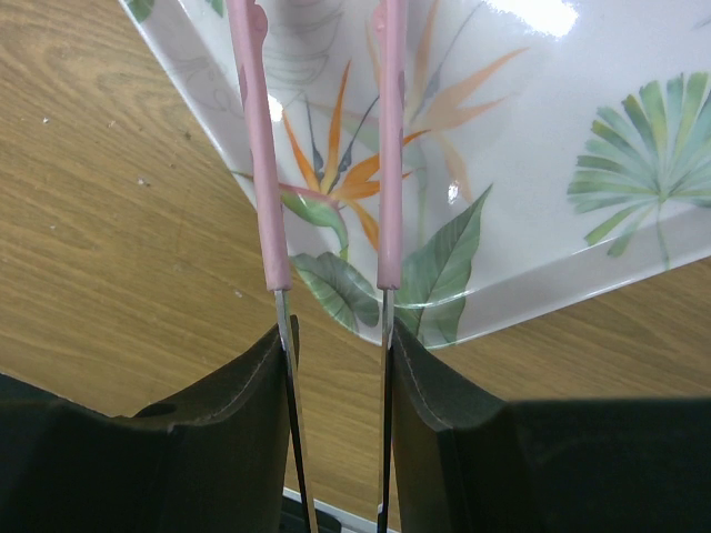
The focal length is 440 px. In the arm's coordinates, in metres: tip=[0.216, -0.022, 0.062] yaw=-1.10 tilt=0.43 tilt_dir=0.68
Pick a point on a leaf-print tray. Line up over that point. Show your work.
Leaf-print tray: pixel (557, 172)
Spot straight below the gripper: (354, 267)
Error right in the image ≈ 0.078 m
Error up in the image ≈ 0.042 m
Image right, in the arm's axes = (cos(yaw), sin(yaw)) = (cos(-1.10), sin(-1.10)) = (0.454, -0.891)
Image up, in the arm's axes = (-sin(yaw), cos(yaw)) = (0.891, 0.454)
Move = error right · image right + error up · image up = 0.078 · (0.454, -0.891) + 0.042 · (0.891, 0.454) = (0.073, -0.050) m
New position = tip + move = (0.216, -0.022) + (0.073, -0.050) = (0.289, -0.072) m
Length of the move = √(0.073² + (-0.050)²) = 0.088 m
Lined up already (within 0.02 m)? 0.088 ≥ 0.02, so no
